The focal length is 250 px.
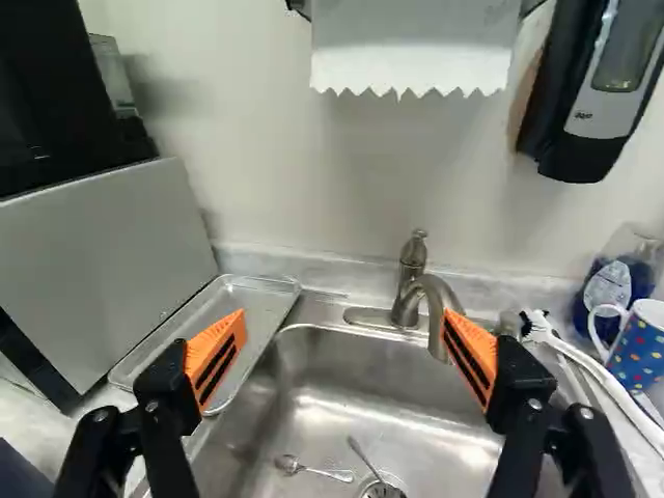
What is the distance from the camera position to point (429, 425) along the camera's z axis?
0.536 m

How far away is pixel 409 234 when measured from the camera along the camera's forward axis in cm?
54.7

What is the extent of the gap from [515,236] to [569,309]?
0.633ft

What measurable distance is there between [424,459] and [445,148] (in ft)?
2.000

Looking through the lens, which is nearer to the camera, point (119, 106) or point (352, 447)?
point (119, 106)

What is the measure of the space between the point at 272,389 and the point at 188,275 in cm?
31.4

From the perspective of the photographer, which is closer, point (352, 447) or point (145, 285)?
point (145, 285)

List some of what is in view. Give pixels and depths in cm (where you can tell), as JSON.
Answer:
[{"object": "tray", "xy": [223, 312]}, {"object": "dotted cup", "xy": [636, 359]}, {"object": "bottle", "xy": [611, 285], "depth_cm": 41.3}, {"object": "spoon", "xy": [323, 472], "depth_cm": 48.5}, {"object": "utensil", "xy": [362, 457], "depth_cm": 50.6}, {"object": "sink", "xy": [362, 414], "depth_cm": 56.3}]

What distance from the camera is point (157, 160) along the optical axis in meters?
0.455

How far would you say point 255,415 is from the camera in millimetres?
477

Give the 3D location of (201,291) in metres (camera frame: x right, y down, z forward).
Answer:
(-0.338, 0.078, 0.597)

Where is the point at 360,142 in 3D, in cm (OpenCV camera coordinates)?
(3.7, -22.3, 47.4)

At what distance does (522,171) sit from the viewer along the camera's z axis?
437mm

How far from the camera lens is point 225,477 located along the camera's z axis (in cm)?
39.7

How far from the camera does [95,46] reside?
14.17 inches

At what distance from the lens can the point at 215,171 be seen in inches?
22.57

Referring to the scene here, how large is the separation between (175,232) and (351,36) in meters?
0.471

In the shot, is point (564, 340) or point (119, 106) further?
point (564, 340)
